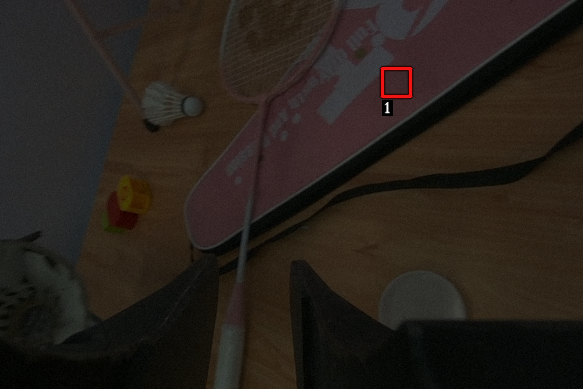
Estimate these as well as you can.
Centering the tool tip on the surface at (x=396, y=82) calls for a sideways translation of 11.8 centimetres to the right.
